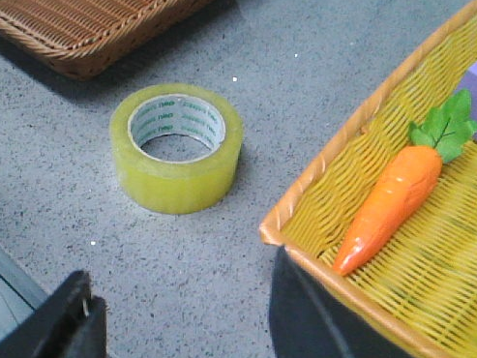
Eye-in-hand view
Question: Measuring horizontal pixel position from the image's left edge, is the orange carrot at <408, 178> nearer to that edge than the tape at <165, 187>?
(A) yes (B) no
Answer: B

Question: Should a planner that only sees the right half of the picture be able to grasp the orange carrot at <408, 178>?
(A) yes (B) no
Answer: A

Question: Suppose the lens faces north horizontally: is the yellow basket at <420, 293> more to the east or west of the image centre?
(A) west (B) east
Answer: B

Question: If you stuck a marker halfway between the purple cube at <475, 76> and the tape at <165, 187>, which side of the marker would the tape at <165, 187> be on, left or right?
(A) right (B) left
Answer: B

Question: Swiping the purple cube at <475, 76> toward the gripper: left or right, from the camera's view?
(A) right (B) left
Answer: B

